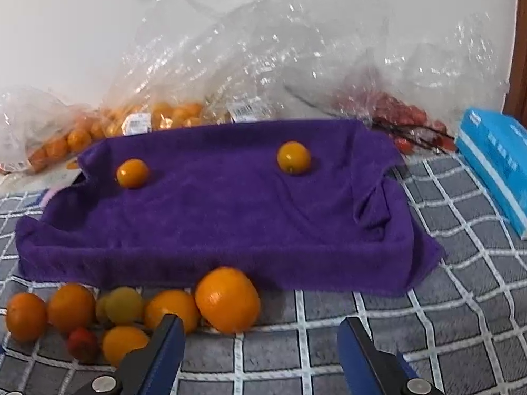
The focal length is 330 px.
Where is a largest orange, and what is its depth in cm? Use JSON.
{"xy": [228, 300], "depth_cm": 19.8}
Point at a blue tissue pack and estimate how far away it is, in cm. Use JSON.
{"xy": [517, 176], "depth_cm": 22.9}
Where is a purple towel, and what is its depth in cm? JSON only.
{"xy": [222, 219], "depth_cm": 29.3}
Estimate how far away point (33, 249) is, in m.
0.241
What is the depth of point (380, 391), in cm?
7.2
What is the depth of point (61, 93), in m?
0.475
